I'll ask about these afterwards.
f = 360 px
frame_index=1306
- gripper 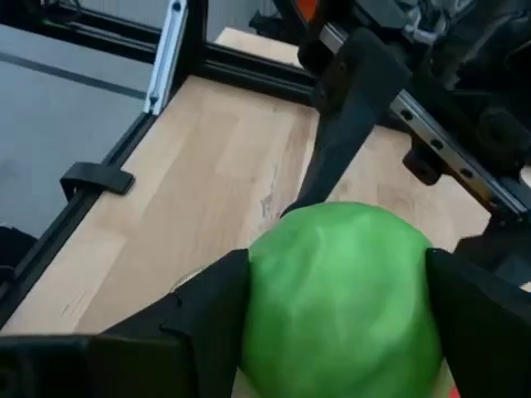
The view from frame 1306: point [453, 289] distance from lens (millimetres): 80
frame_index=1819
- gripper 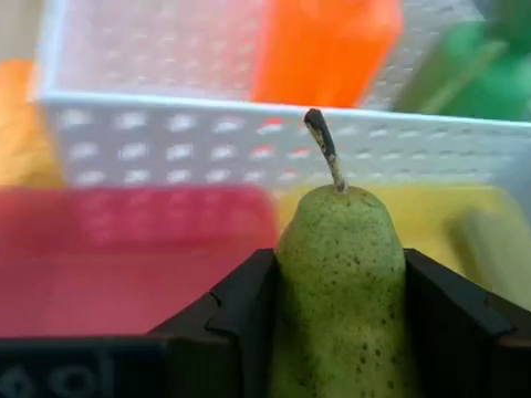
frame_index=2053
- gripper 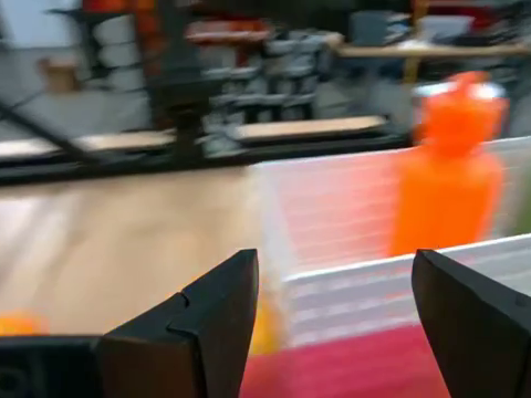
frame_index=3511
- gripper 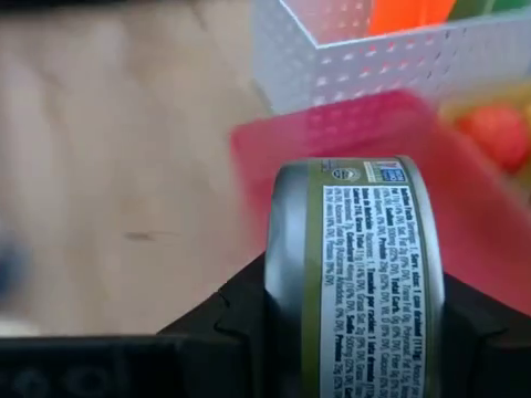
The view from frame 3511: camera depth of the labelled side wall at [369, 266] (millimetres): 71
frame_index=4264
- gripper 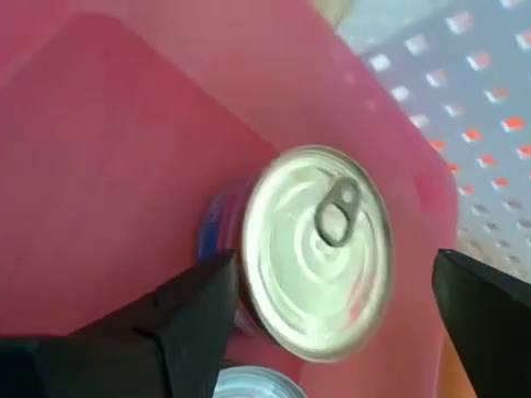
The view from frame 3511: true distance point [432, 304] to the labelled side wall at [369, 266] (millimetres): 14
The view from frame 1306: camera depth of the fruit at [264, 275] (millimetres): 98
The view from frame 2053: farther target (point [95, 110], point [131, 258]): point [95, 110]
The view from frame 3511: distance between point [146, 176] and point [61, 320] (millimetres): 135
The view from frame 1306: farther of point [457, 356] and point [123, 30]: point [123, 30]
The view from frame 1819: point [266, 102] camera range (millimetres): 237
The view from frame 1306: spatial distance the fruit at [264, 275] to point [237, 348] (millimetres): 20
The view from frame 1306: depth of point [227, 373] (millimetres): 81
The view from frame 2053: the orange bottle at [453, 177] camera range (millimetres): 232
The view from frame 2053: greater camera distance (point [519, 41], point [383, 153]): point [519, 41]
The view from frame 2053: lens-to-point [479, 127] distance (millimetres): 217
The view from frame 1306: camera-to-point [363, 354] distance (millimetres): 82
